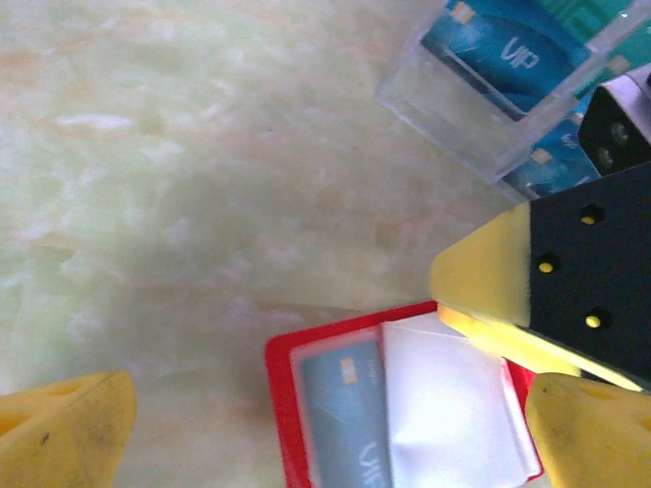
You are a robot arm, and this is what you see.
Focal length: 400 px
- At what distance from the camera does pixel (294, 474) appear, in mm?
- From the viewpoint of this photo, pixel (294, 474) is 174mm away.
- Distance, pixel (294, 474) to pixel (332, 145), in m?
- Taking depth into account, pixel (294, 474) and pixel (332, 145) are 0.168m apart.
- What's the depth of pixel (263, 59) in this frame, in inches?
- The depth of pixel (263, 59) is 8.9in.
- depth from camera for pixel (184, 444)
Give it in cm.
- From where the picture was taken, pixel (184, 444) is about 16.1cm away.
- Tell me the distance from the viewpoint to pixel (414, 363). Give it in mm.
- Pixel (414, 363) is at a depth of 202mm.
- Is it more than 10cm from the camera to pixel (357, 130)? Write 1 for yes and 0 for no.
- 1
